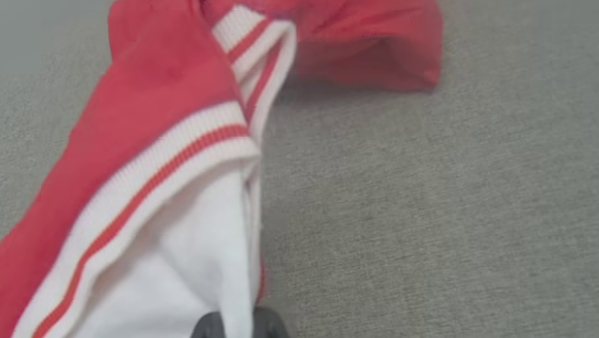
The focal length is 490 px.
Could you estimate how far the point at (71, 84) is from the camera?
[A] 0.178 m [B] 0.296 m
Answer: B
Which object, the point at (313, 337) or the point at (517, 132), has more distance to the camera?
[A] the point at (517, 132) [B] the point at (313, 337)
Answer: A
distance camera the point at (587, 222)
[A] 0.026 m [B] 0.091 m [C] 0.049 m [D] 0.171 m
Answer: D
